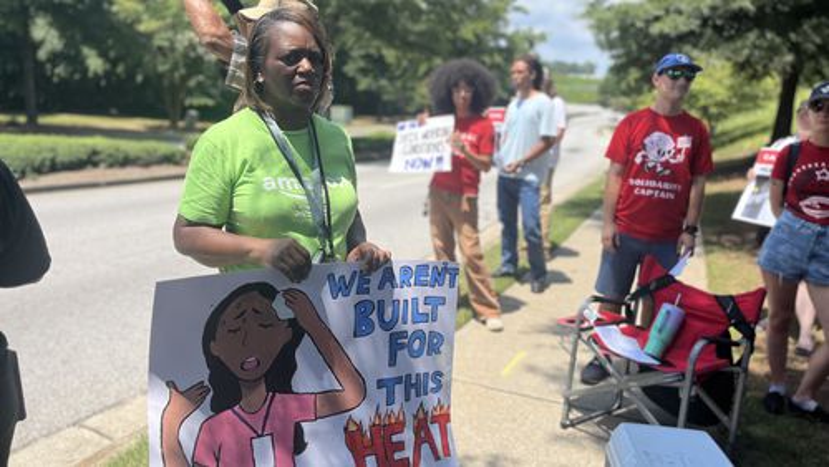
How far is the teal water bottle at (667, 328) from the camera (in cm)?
365.6
